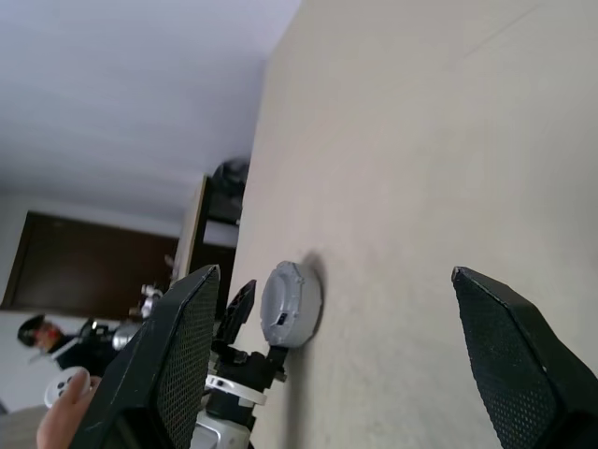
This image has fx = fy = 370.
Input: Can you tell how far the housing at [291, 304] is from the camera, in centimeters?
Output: Roughly 36.5 centimeters.
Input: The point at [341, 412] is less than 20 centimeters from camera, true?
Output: No
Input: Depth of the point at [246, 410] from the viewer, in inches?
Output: Roughly 13.3 inches.
